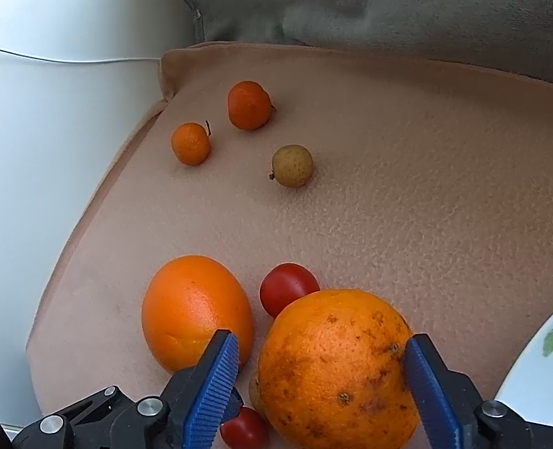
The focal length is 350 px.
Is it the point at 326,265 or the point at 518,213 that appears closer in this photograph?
the point at 518,213

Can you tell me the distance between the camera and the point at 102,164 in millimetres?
375

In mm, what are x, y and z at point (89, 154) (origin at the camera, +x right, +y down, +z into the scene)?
(-216, -83, 359)

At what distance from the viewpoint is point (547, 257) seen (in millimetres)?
133

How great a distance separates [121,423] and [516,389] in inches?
5.15

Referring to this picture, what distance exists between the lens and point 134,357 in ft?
0.791

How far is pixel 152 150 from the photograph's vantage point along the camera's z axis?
36.2cm

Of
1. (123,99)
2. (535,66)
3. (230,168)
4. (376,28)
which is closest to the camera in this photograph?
(535,66)

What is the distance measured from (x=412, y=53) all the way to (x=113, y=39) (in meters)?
0.310

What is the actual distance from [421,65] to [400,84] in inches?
0.83

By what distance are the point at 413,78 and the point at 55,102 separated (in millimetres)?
344

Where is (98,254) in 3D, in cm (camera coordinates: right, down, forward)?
(-18.5, 2.7, 32.9)

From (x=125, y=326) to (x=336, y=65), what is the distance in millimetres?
274

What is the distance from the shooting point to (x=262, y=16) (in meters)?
0.307

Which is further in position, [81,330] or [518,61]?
[81,330]

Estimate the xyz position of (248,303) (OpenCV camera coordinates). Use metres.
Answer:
(-0.016, 0.045, 0.196)

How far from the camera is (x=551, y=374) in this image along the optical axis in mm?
97

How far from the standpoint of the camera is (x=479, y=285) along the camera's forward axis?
0.484ft

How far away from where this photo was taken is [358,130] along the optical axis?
0.229 metres

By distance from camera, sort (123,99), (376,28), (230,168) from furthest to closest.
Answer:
(123,99) > (230,168) > (376,28)

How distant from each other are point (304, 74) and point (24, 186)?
0.311 meters

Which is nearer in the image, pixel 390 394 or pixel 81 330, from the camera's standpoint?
pixel 390 394

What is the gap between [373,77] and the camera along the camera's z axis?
243mm
